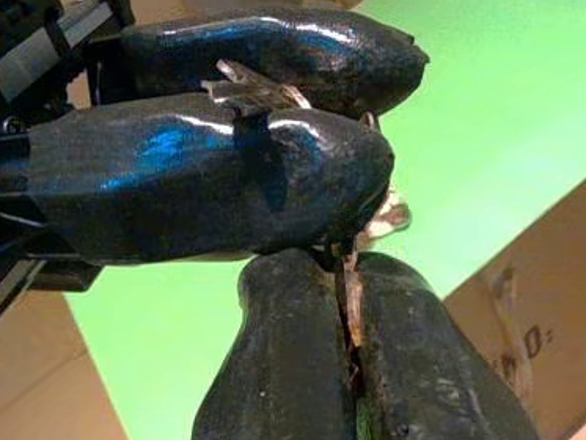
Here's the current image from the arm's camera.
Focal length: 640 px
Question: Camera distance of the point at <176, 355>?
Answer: about 51.5 cm

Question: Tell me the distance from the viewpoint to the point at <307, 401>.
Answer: about 6.2 cm

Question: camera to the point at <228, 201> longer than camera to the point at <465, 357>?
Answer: yes

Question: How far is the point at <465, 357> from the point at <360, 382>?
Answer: about 1.2 cm

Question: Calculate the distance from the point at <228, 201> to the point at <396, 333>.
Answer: about 3.9 cm

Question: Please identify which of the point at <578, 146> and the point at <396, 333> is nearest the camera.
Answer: the point at <396, 333>

